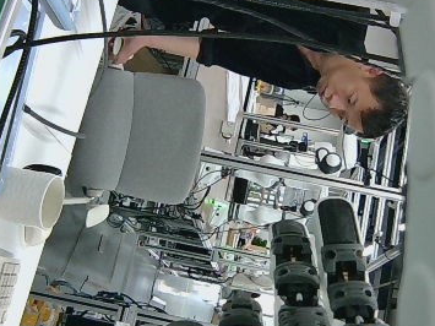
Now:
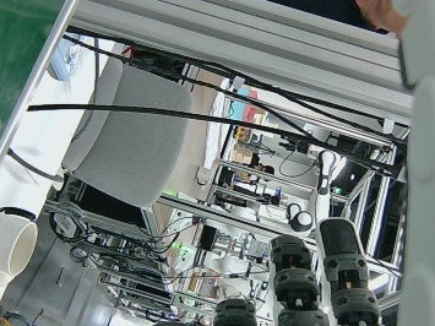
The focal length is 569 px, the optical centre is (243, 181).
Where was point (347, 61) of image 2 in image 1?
out of view
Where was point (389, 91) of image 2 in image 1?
out of view
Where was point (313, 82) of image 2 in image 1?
out of view
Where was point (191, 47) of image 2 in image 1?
out of view
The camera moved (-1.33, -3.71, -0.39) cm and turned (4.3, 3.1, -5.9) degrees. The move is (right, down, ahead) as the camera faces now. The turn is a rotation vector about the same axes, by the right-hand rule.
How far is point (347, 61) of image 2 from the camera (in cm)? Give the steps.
Match in image 1: out of view, so can't triangulate
Depth by eye ~ 45.5 cm
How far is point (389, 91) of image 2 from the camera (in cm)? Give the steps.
Match in image 1: out of view, so can't triangulate
Depth by eye ~ 45.5 cm
